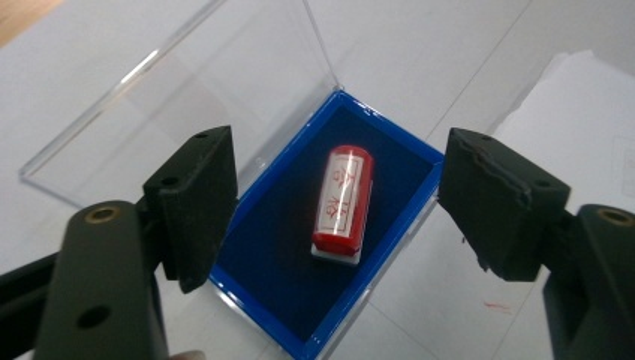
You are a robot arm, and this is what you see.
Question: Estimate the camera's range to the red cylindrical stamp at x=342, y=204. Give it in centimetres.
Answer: About 14.5cm

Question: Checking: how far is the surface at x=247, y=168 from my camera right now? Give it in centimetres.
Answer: About 20.3cm

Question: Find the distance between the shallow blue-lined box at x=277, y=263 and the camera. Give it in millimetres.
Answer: About 169mm

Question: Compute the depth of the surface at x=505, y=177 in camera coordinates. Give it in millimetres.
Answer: About 82mm

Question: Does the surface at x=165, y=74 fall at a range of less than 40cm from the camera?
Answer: Yes

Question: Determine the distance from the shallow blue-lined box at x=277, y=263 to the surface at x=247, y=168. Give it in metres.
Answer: About 0.065m

